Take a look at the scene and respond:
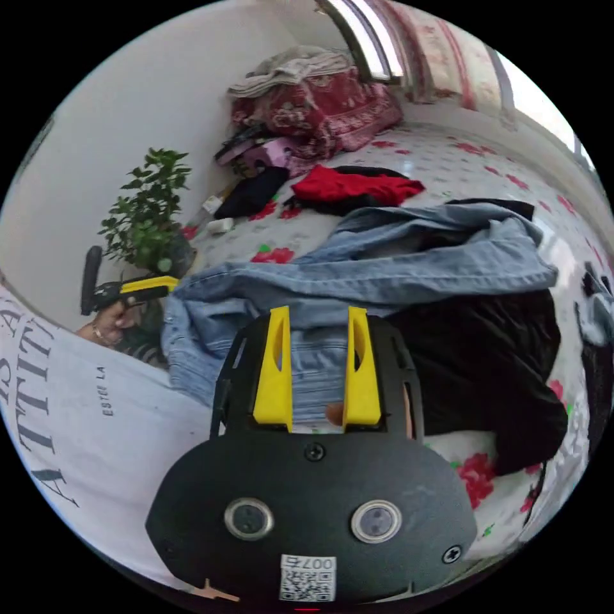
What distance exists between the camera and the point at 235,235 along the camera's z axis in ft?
1.906

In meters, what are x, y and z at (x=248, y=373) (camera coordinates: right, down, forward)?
(-0.026, 0.027, 0.075)

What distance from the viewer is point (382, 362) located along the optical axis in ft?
0.251

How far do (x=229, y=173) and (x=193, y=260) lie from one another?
588 mm

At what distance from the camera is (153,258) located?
37.7 centimetres

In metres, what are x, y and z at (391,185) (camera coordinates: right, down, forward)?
(0.222, -0.339, 0.378)

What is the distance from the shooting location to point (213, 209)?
68.1cm

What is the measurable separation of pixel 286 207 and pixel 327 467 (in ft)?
2.139

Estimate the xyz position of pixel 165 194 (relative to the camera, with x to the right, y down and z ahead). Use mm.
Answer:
(-433, -359, 370)

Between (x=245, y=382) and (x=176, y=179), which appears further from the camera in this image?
(x=176, y=179)

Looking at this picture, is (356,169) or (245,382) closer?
(245,382)

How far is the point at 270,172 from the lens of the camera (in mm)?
608

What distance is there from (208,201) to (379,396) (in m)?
1.001

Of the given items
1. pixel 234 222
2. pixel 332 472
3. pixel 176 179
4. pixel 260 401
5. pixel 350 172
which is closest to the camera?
pixel 332 472

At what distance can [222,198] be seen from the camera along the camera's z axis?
72.7 centimetres

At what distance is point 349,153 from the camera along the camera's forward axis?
65.6cm

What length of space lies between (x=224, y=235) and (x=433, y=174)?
797mm

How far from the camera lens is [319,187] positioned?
44.6 centimetres

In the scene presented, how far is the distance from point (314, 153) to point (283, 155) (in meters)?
0.145

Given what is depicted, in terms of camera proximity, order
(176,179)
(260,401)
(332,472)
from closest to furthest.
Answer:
1. (332,472)
2. (260,401)
3. (176,179)

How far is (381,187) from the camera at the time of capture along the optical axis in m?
0.382

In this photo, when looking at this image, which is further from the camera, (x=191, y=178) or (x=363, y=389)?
(x=191, y=178)

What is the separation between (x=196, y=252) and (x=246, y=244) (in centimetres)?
24.2
